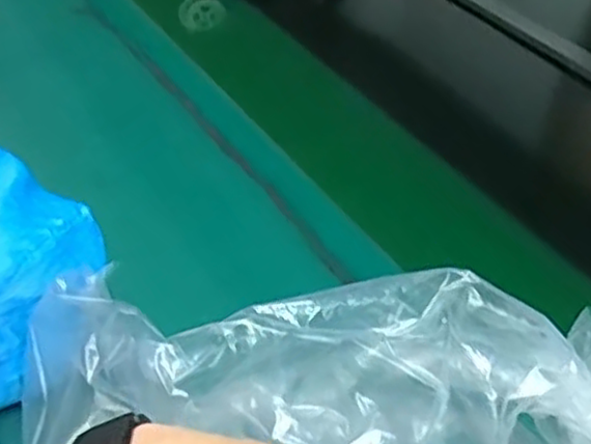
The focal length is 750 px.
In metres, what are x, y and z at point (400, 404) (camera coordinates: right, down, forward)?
(0.057, 0.098, 0.409)

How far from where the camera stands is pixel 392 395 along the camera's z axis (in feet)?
1.33

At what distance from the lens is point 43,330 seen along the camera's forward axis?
0.36m

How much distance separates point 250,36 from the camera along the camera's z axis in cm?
95.2

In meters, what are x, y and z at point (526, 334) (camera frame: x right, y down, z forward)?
(0.109, 0.053, 0.357)

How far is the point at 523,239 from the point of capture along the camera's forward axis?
1.23 metres

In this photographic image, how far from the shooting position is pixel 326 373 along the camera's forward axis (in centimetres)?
37.6

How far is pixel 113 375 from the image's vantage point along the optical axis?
34.7 centimetres

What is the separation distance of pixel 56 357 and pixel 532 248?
100.0 centimetres

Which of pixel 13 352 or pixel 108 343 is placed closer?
pixel 108 343

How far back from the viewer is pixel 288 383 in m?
0.37

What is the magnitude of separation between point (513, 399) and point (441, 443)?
0.09 m

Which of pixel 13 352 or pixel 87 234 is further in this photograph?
pixel 87 234

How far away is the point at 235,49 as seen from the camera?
0.95 metres

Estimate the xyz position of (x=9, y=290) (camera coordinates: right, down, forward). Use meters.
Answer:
(-0.143, 0.034, 0.379)

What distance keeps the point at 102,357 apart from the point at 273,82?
2.283ft

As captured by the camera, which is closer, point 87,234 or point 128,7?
point 87,234

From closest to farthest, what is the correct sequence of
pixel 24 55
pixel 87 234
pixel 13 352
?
pixel 13 352, pixel 87 234, pixel 24 55

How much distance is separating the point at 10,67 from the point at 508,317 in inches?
21.55

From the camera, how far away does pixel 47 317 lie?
356 mm

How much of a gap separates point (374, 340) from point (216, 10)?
0.65 metres

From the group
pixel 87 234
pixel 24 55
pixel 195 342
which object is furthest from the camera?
pixel 24 55
